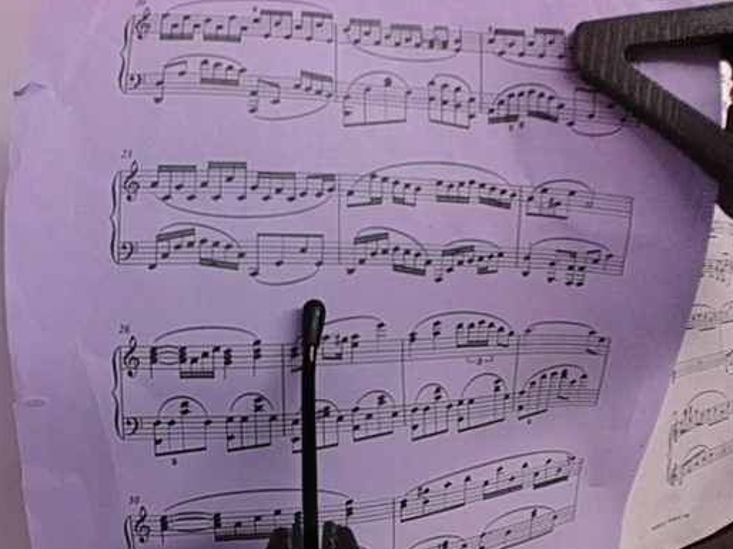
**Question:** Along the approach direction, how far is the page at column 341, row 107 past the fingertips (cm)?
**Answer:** 7.1 cm

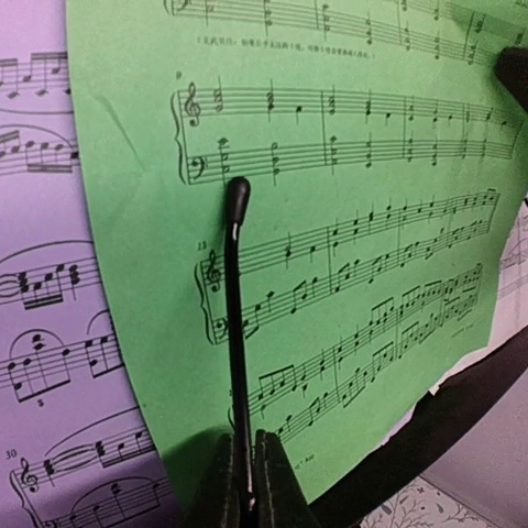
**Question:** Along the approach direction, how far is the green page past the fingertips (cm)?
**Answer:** 6.8 cm

